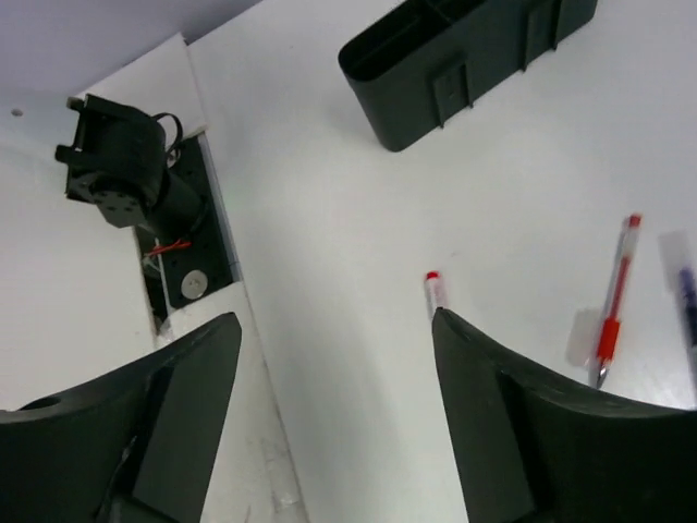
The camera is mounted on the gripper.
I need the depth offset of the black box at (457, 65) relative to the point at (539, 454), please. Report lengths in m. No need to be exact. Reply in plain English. Depth-wise, the black box at (457, 65) exceeds the point at (539, 454) by 0.28 m.
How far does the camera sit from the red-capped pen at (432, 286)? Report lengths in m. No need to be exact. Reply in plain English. The depth of the red-capped pen at (432, 286) is 0.35 m.
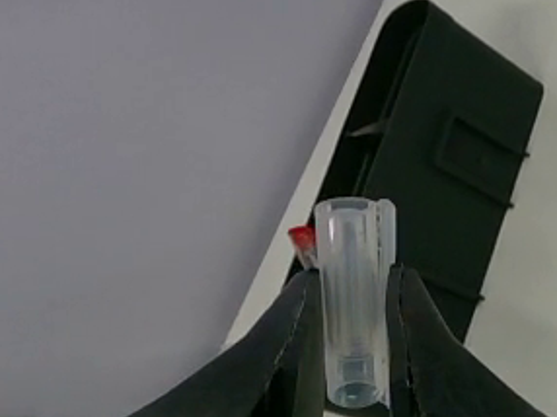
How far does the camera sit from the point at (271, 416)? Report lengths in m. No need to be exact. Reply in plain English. The depth of the point at (271, 416) is 0.08 m.
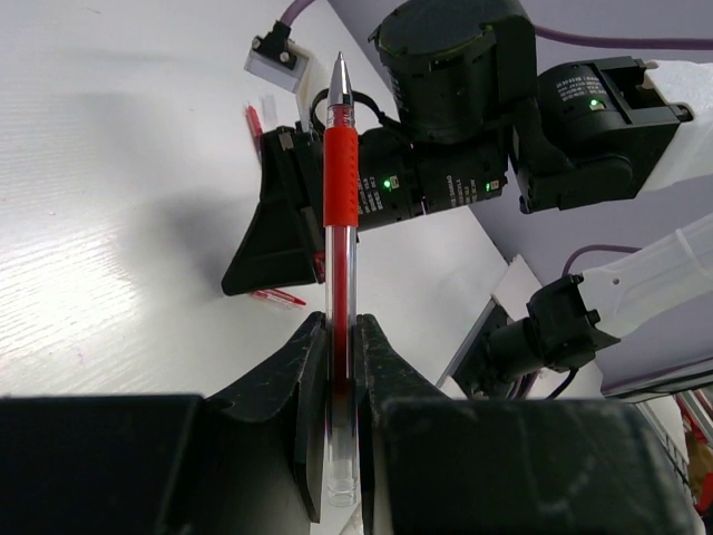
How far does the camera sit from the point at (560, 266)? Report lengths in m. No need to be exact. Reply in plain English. The depth of the point at (560, 266) is 0.76 m.
